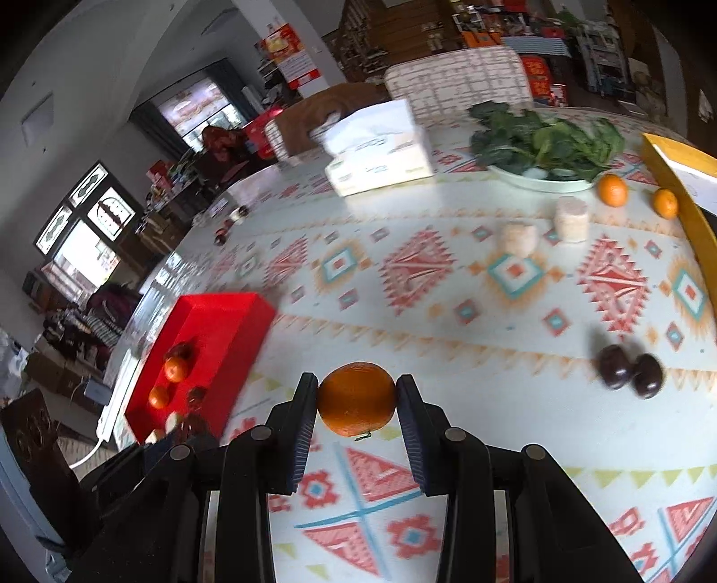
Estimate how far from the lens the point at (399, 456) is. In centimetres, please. It's roughly 16.0 centimetres from the lens.
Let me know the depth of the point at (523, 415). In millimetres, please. About 137 millimetres from the camera.
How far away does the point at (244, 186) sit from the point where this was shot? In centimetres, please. I'd say 76.5 centimetres.
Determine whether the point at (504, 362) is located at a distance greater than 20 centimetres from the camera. no
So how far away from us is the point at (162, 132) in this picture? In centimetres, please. Close to 362.1 centimetres.
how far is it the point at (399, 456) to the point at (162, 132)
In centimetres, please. approx 630.6 centimetres
